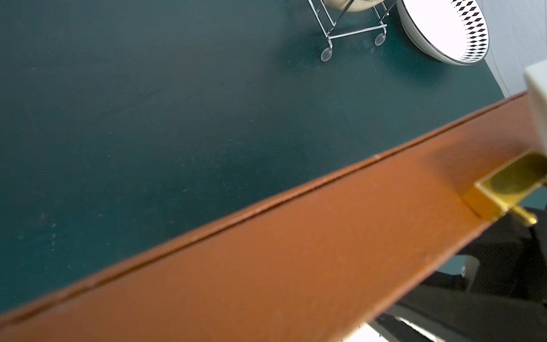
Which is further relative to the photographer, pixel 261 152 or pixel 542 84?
pixel 261 152

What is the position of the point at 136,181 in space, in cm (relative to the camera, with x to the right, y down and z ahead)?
(-12.7, 0.8, 23.7)

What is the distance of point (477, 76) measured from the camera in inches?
17.28

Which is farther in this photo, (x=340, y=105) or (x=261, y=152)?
(x=340, y=105)

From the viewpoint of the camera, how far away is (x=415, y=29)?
0.368 m

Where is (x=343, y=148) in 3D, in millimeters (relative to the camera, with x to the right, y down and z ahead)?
(90, -28, 310)

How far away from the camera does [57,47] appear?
0.243m

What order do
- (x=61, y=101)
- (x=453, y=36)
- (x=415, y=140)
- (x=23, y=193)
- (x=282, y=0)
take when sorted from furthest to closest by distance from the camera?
(x=453, y=36) → (x=282, y=0) → (x=61, y=101) → (x=23, y=193) → (x=415, y=140)

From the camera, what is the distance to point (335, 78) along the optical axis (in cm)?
33.5

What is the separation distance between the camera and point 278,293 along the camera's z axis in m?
0.054

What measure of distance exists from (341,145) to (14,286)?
12.68 inches

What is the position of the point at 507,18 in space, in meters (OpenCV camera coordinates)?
(0.472, -0.288, 0.454)

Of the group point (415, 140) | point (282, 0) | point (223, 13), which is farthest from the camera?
point (282, 0)

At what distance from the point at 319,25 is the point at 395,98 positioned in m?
0.155

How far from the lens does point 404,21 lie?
38.4cm

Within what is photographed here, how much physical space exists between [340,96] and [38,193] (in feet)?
1.076

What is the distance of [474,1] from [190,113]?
560 mm

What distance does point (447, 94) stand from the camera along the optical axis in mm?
399

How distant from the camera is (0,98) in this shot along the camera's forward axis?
8.71 inches

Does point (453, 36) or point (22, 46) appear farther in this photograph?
point (453, 36)

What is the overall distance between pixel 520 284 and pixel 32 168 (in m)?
0.333

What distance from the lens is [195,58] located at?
28.2 cm

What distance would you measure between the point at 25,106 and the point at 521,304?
35.0 cm
